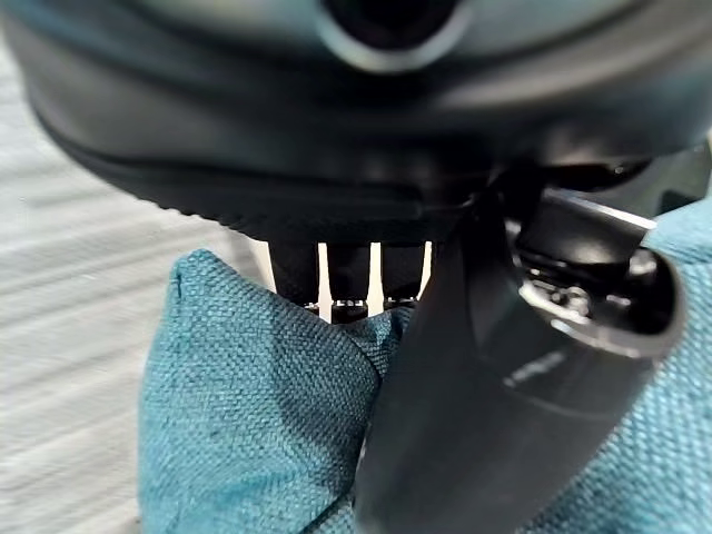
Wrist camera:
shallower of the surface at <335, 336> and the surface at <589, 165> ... surface at <589, 165>
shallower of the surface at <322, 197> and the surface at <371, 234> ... surface at <322, 197>
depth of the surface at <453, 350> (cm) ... 6.1
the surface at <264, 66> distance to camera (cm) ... 4.6
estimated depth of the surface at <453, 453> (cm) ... 6.5
